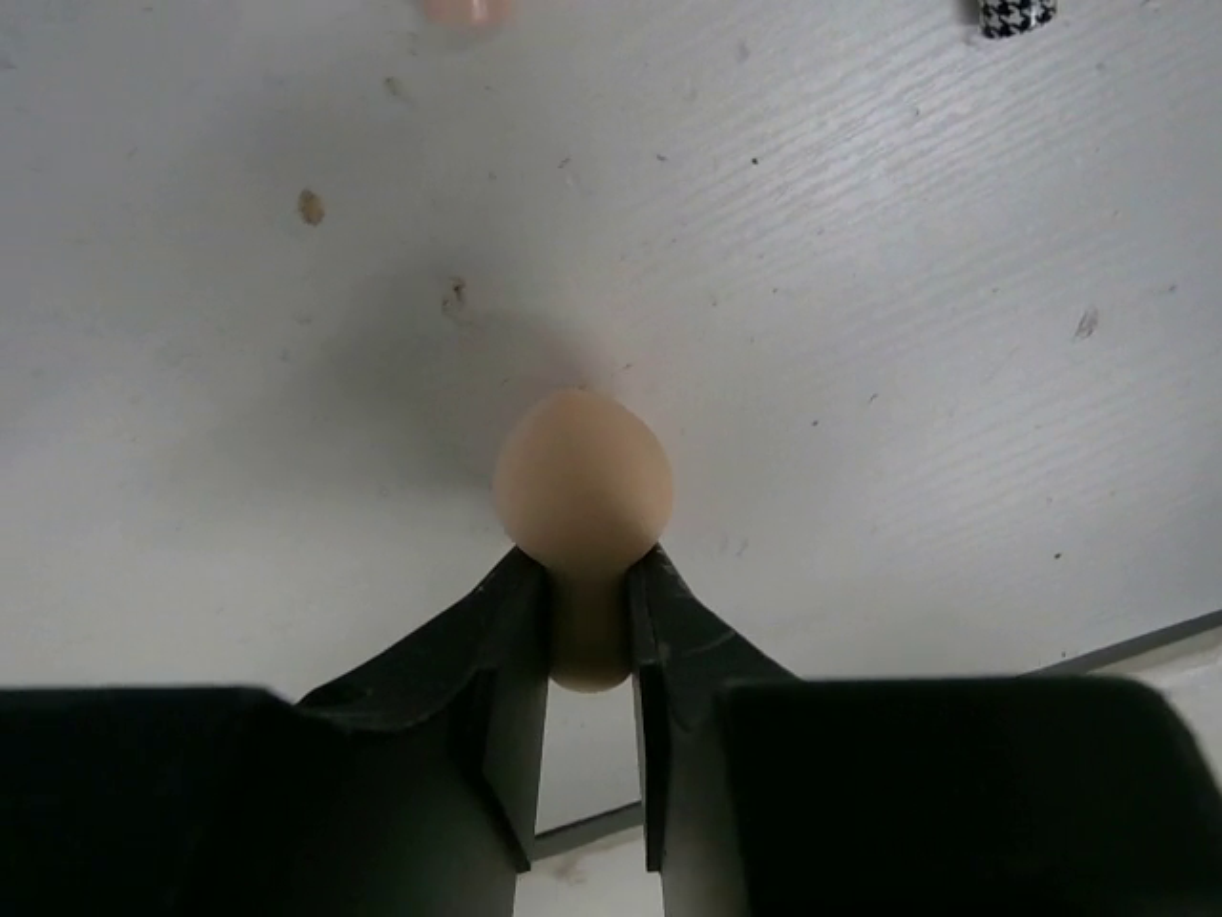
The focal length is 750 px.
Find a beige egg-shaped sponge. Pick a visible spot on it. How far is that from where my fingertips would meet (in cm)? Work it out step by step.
Where the fingertips would meet: at (587, 550), depth ≈ 14.9 cm
Beige egg-shaped sponge: at (583, 488), depth ≈ 12.4 cm
Forward = object depth − fingertip depth = 12.4 − 14.9 = -2.5 cm
Right of the fingertips ≈ 0.0 cm
Down from the fingertips ≈ -1.3 cm
Total distance = √(forward² + right² + down²) = √((-2.5)² + 0.0² + (-1.3)²) = 2.8 cm
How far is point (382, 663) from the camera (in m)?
0.084
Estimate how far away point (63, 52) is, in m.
0.104
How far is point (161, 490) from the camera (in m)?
0.155
